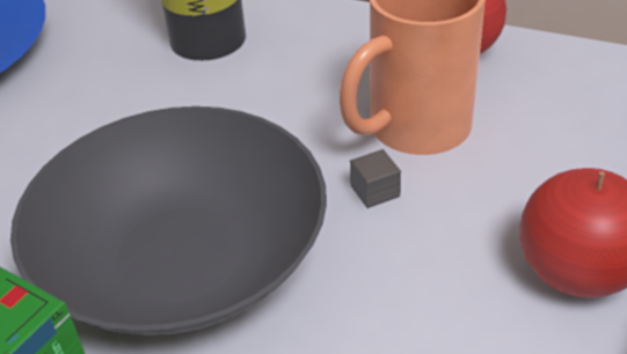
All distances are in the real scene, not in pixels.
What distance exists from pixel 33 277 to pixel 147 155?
0.12 m

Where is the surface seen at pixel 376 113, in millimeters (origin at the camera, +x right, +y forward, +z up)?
(40, 545, 41)

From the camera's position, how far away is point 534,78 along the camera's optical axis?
597mm

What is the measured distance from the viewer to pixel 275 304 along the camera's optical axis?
45.8 centimetres

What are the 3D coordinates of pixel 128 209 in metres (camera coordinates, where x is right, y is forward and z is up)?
(-0.113, 0.510, -0.020)

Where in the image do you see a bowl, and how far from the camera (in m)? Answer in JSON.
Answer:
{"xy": [169, 219], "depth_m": 0.505}

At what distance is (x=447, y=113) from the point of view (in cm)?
52.3

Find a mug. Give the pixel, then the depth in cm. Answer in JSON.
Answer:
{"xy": [418, 60], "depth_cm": 49.4}

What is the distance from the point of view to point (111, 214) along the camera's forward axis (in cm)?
50.4

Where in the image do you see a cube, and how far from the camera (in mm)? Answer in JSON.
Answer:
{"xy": [374, 178], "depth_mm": 495}

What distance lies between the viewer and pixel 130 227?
0.50 m

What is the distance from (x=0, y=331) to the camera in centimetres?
35.4

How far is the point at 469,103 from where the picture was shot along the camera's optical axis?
20.98 inches

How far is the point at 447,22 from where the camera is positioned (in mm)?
478
